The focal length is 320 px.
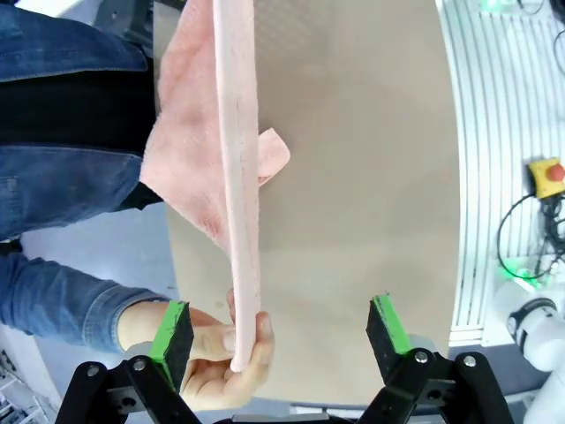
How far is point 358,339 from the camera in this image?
2.025 feet

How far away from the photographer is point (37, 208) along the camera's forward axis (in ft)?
1.32

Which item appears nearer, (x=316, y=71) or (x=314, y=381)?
(x=316, y=71)

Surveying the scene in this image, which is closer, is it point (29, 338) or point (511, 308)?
point (511, 308)

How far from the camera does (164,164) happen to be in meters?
0.51

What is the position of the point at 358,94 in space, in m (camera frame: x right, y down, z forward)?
(0.138, -0.217, 0.533)

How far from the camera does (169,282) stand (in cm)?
178.8

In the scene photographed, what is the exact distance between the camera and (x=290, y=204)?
60.1 cm

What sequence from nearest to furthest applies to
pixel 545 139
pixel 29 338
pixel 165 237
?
1. pixel 545 139
2. pixel 165 237
3. pixel 29 338

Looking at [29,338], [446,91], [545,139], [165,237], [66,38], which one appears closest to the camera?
[66,38]

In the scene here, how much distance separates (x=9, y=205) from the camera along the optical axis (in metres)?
0.35

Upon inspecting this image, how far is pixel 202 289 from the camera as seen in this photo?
688 mm

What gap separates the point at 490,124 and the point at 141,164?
0.76 metres

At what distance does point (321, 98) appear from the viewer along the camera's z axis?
551 millimetres

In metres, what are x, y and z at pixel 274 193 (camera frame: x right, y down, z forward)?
(-0.014, -0.045, 0.606)

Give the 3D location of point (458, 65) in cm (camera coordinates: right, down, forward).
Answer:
(40.0, -34.1, 59.1)

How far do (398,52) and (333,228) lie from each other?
1.143 ft

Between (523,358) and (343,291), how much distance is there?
1.70m

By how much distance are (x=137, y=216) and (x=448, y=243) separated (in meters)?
1.68

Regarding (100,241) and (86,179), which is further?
(100,241)

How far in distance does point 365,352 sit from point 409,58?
1.909ft

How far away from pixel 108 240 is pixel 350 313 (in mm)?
1769

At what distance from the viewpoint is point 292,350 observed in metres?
0.66
